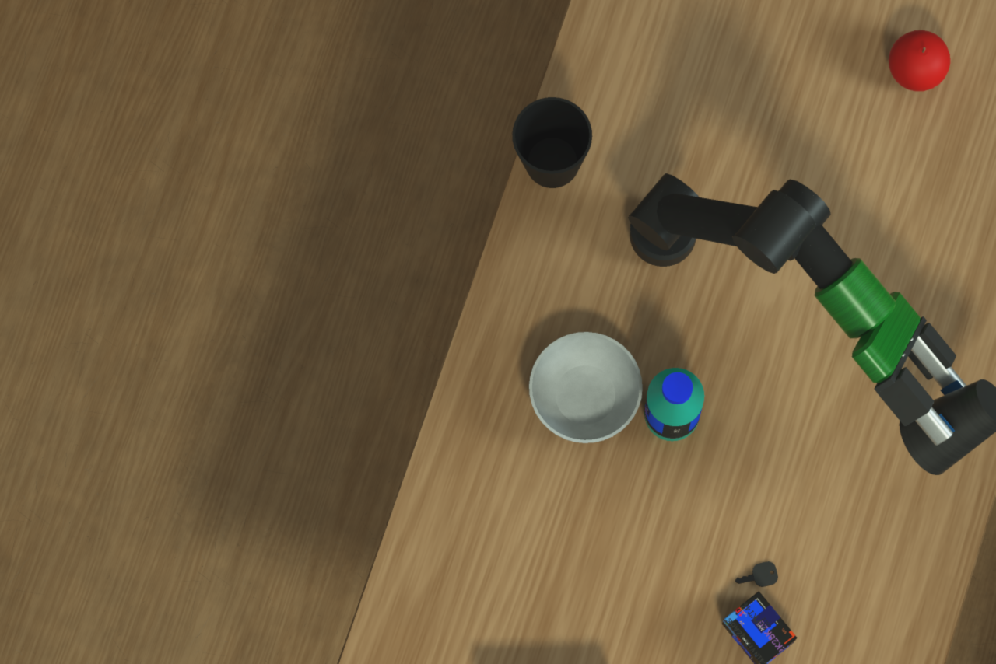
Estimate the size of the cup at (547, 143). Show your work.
Actual span ≈ 8.9 cm
Endpoints: (530, 177), (570, 101)
Apparent span = √((570 - 530)² + (177 - 101)²) = 86 px
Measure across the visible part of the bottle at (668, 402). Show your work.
Actual span ≈ 5.5 cm
Endpoints: (646, 397), (700, 411)
Apparent span = √((700 - 646)² + (411 - 397)²) = 56 px
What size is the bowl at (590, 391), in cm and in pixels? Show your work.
Actual span ≈ 11.5 cm
Endpoints: (546, 347), (625, 426)
Apparent span = √((625 - 546)² + (426 - 347)²) = 112 px
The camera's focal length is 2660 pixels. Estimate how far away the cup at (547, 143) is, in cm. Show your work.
Depth = focal length × actual span / apparent span = 2660 × 8.9 / 86 = 275.3 cm
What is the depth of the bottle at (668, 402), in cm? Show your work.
Depth = focal length × actual span / apparent span = 2660 × 5.5 / 56 = 261.2 cm
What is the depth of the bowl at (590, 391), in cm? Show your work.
Depth = focal length × actual span / apparent span = 2660 × 11.5 / 112 = 273.1 cm
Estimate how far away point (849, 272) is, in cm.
254.5
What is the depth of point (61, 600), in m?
3.375
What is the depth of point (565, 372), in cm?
276.7
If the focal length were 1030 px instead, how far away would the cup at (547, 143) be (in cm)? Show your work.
Depth = focal length × actual span / apparent span = 1030 × 8.9 / 86 = 106.6 cm
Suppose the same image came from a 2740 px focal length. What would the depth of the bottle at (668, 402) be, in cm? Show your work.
Depth = focal length × actual span / apparent span = 2740 × 5.5 / 56 = 269.1 cm
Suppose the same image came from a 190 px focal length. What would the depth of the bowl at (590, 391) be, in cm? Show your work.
Depth = focal length × actual span / apparent span = 190 × 11.5 / 112 = 19.5 cm
